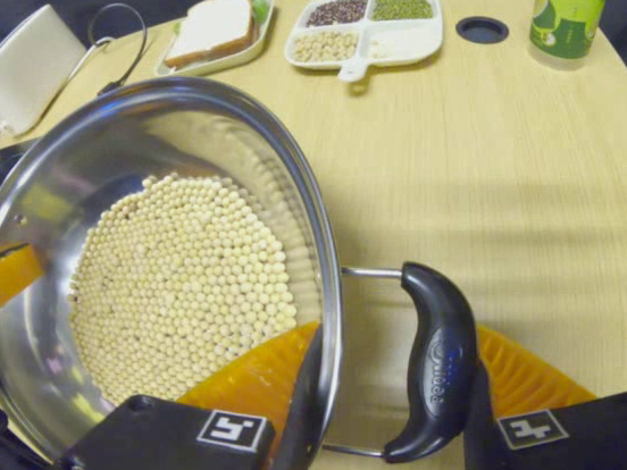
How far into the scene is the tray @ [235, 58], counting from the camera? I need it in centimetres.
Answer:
35.3 centimetres
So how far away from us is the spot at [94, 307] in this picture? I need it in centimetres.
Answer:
22.4 centimetres
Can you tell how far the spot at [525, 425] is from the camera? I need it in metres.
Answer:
0.064 metres
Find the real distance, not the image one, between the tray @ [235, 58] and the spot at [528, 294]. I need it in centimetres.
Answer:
37.8 centimetres
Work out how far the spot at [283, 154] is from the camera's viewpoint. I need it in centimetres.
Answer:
14.2 centimetres
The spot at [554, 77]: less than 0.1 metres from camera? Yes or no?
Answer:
no
